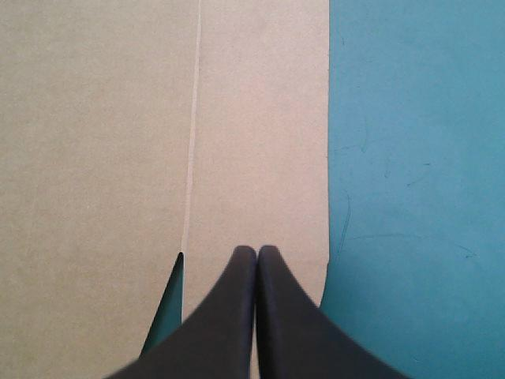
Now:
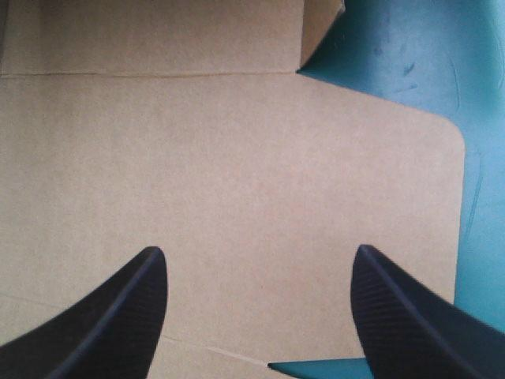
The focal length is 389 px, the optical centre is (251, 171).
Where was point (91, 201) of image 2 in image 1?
out of view
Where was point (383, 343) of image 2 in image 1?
on the gripper
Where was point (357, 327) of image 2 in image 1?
on the gripper
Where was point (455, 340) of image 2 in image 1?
on the gripper
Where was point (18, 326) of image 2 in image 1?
out of view
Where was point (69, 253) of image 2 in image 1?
out of view
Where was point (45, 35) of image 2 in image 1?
out of view
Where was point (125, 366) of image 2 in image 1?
on the gripper
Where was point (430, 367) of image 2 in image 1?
on the gripper
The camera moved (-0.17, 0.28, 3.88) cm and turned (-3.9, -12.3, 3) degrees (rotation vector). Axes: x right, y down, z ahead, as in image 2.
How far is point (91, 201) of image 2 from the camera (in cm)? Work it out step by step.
Match in image 1: out of view, so can't triangulate
Estimated depth ~ 29.7 cm
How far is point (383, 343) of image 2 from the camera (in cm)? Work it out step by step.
Match in image 1: it moves with the camera, so can't triangulate
Estimated depth ~ 9.0 cm
